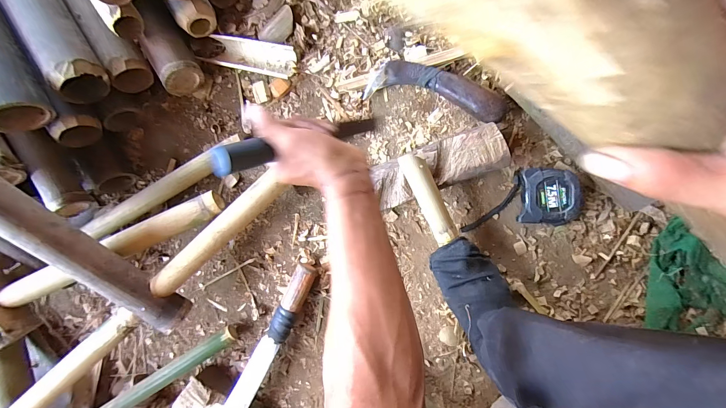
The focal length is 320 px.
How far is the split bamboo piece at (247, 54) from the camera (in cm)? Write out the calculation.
Edges: (198, 57), (291, 76)
Physical size: about 16.7 cm
Size in pixels = sqrt((291 - 198)^2 + (76 - 57)^2) = 95 px
Distance from the camera = focal length * physical size / size in pixels = 320 * 16.7 / 95 = 56.3 cm
